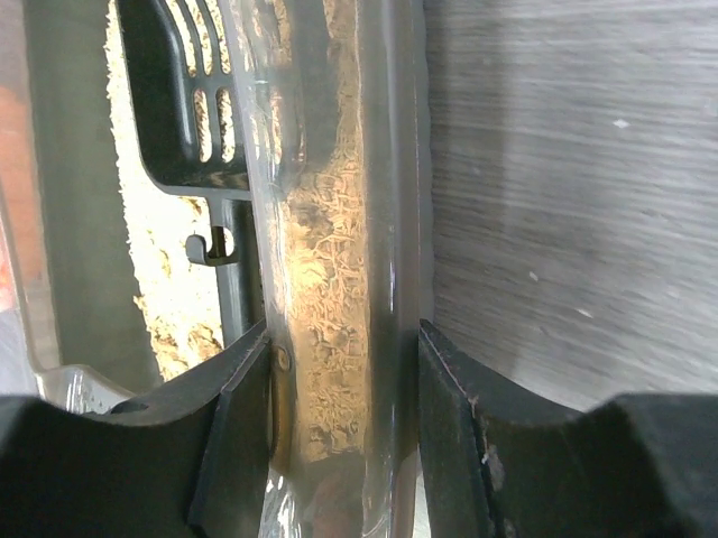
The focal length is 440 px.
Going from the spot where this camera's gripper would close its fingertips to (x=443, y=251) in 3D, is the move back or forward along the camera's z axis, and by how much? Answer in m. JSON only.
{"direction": "forward", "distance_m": 0.036}

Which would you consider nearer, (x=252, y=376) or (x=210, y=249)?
(x=252, y=376)

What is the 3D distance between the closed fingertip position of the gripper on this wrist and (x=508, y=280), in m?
0.068

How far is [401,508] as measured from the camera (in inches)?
5.03

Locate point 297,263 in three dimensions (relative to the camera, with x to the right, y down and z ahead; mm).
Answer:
(-14, -3, 115)

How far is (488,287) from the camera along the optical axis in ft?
0.575

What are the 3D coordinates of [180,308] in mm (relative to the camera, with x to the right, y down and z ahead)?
(-104, 21, 266)

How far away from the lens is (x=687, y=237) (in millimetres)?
136

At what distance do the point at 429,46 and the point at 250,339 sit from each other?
0.139m

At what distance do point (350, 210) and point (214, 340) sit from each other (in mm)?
164

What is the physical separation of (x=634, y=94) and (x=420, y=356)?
11.0 cm

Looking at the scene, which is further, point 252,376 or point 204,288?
point 204,288

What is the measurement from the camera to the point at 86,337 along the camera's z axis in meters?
0.277

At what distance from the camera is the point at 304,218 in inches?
4.45

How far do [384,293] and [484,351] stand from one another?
0.264ft

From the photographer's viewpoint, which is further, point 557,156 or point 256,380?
point 557,156

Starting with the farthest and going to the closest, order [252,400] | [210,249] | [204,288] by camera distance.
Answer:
1. [204,288]
2. [210,249]
3. [252,400]

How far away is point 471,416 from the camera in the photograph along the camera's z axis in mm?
73

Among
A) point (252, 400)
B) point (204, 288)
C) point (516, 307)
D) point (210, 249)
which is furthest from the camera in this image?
point (204, 288)

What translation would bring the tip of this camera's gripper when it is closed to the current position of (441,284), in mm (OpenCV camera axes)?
(40, -14, 38)

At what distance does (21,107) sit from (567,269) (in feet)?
0.970

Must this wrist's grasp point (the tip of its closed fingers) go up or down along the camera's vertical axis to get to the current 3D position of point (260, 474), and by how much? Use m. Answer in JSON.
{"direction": "down", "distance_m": 0.034}

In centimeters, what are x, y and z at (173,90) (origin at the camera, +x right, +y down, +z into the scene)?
(-9.1, -9.3, 22.2)

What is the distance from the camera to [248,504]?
100 mm

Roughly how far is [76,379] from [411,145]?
0.819 ft

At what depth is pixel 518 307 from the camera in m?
0.169

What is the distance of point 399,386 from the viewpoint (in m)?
0.122
